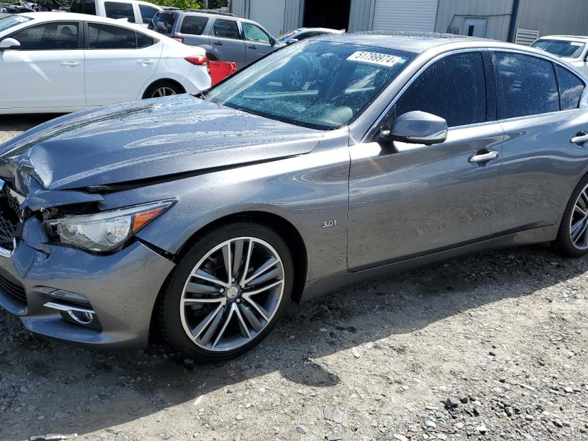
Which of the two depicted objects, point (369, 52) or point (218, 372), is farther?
point (369, 52)

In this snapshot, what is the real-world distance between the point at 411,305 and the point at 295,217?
1.29 meters

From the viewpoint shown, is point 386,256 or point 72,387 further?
point 386,256

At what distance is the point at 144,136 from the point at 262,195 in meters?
0.73

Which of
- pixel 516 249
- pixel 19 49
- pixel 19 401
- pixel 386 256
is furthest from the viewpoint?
pixel 19 49

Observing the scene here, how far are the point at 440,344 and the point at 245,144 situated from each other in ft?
5.27

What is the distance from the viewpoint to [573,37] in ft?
45.2

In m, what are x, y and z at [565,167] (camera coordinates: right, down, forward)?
(1.94, -0.38, 4.25)

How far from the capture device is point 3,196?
9.96 ft

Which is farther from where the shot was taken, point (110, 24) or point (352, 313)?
point (110, 24)

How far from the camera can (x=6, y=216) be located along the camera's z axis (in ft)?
9.81

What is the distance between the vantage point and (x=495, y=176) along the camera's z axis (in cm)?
382

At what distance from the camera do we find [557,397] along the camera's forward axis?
10.0 ft

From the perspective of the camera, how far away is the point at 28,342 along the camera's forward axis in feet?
10.3

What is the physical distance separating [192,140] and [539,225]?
2654 mm

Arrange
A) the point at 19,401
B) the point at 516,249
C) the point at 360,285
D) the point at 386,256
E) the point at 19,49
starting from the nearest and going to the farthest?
1. the point at 19,401
2. the point at 386,256
3. the point at 360,285
4. the point at 516,249
5. the point at 19,49

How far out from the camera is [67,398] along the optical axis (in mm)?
2766

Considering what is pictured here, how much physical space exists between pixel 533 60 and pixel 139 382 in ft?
11.1

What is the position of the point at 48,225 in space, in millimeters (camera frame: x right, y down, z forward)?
(-1095, 23, 2703)

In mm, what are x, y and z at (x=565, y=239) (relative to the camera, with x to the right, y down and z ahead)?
(2093, 147, 4606)

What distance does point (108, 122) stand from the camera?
3.42 meters

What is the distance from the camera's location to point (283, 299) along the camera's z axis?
10.4 feet

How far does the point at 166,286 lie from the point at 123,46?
6.74 m
